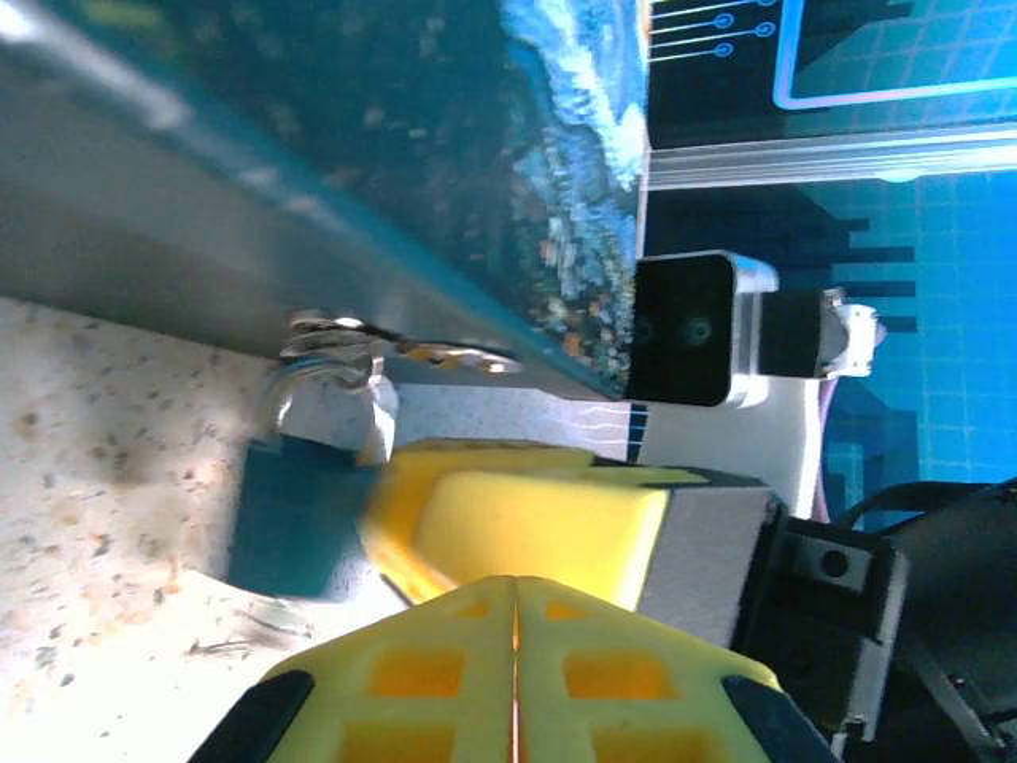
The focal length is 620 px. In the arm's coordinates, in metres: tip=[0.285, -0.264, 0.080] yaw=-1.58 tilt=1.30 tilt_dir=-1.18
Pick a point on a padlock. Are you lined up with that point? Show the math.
Padlock: pixel (296, 512)
Spot straight below the gripper: (151, 553)
Offset right in the picture ≈ 0.041 m
Offset up in the picture ≈ -0.004 m
Picture right, in the arm's axes = (cos(yaw), sin(yaw)) = (cos(-1.58), sin(-1.58)) = (-0.009, -1.000)
Picture up, in the arm's axes = (-sin(yaw), cos(yaw)) = (1.000, -0.009)
Move = offset right × picture right + offset up × picture up = 0.041 × (-0.009, -1.000) + (-0.004) × (1.000, -0.009) = (-0.004, -0.041) m
Target = tip + move = (0.285, -0.264) + (-0.004, -0.041) = (0.281, -0.305) m
Distance to move = √((-0.004)² + (-0.041)²) = 0.041 m
Lined up (within 0.02 m)? 0.041 ≥ 0.02, so no
